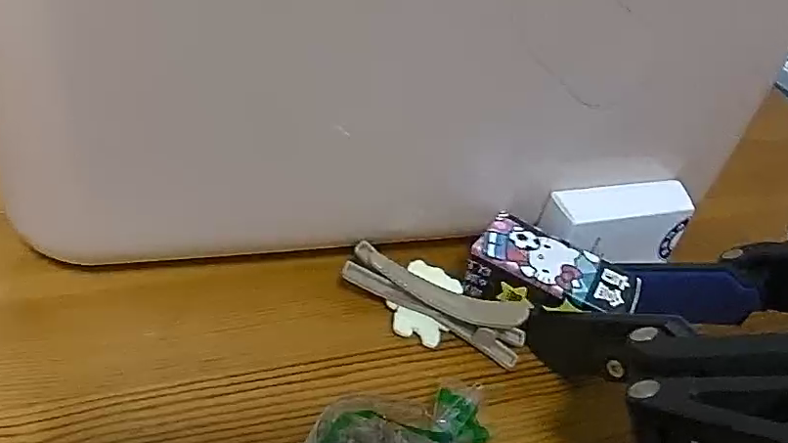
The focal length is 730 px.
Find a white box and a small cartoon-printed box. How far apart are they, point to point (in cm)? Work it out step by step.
White box: pixel (618, 221), depth ≈ 23.0 cm
Small cartoon-printed box: pixel (514, 261), depth ≈ 21.3 cm
Gap across the image ≈ 4.3 cm
Depth gap = 23.0 - 21.3 = 1.7 cm
Distance = √(gap across the image² + depth gap²) = √(4.3² + 1.7²) = 4.6 cm
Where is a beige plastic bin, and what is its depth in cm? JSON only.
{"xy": [248, 22], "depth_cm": 15.3}
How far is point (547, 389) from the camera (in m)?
0.212
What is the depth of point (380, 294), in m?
0.220
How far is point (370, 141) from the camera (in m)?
0.192
